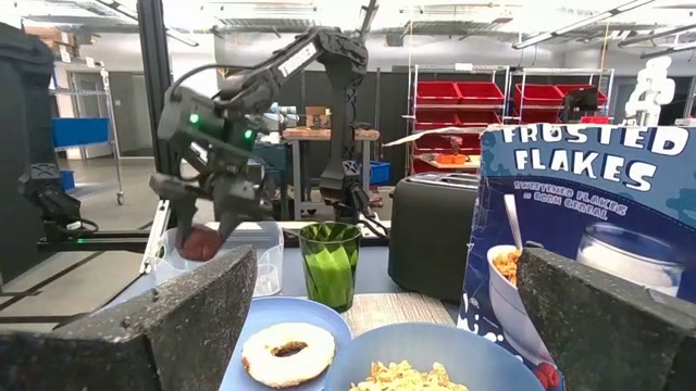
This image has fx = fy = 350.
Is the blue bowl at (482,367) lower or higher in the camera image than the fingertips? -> Lower
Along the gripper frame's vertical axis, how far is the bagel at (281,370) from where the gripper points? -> Down 22.0 centimeters
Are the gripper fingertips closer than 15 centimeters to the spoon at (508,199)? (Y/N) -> N
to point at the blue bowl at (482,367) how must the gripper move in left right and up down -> Right 11.4 centimeters, then down 20.9 centimeters
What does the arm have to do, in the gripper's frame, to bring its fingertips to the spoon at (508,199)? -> Right 13.9 centimeters, then down 6.2 centimeters, then forward 21.4 centimeters
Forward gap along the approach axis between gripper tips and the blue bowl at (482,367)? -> Approx. 15.5 centimeters
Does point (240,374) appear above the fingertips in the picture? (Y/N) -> N
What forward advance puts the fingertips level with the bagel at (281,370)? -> Approx. 16.2 centimeters
